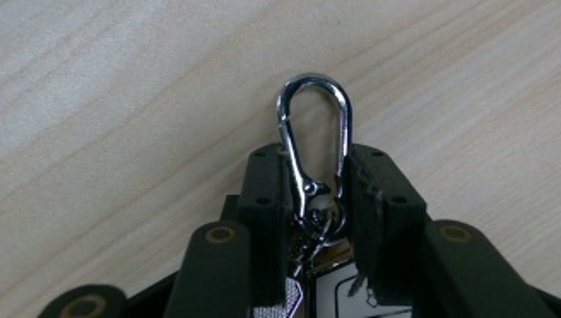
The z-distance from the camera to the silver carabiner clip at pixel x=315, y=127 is 92 millimeters.
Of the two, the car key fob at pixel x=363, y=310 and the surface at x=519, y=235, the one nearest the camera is the car key fob at pixel x=363, y=310.
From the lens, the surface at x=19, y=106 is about 91 millimeters away.
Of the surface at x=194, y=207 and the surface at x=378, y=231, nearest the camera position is the surface at x=378, y=231.
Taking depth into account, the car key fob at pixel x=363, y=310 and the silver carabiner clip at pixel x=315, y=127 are 45 millimeters apart.
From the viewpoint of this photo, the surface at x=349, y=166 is 89 millimeters away.
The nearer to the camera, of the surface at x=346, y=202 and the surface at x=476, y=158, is the surface at x=346, y=202.
